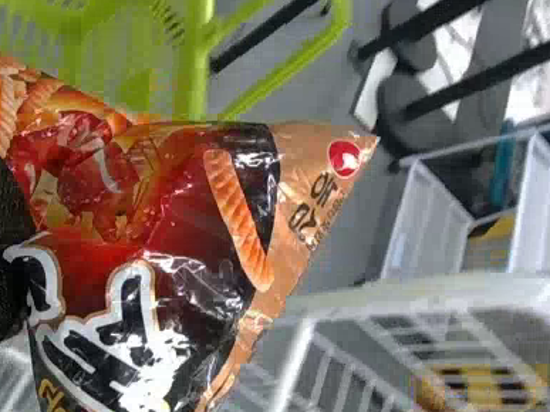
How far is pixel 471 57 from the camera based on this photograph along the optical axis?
2723 mm

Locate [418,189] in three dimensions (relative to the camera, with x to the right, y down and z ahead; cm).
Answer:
(51.1, -5.5, 207.9)

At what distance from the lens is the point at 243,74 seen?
1741 mm

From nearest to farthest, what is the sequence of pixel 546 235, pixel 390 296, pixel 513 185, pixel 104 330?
pixel 104 330 < pixel 390 296 < pixel 546 235 < pixel 513 185

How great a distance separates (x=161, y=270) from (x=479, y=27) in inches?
118.84

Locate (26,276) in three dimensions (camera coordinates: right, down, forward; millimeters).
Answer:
(-74, 21, 159)

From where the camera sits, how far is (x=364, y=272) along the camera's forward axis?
1884 millimetres

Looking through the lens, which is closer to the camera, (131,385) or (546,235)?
(131,385)

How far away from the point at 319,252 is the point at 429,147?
78.1 cm

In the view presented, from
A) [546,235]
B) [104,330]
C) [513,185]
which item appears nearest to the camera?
[104,330]

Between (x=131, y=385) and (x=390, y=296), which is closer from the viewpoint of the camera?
(x=131, y=385)

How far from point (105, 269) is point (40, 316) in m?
0.024

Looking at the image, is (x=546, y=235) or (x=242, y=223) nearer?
(x=242, y=223)

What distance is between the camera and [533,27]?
10.725 feet

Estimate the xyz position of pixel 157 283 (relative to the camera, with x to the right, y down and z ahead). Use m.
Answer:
(-0.034, 0.022, 0.158)

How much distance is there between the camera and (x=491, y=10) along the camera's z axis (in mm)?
2990

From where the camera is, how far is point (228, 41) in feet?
5.534

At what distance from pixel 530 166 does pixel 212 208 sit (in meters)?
1.788

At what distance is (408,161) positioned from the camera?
6.895 ft

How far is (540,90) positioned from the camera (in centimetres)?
312.6

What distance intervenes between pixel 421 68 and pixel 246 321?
91.31 inches

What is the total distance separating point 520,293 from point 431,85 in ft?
7.437

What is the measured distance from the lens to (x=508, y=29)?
305.7 centimetres
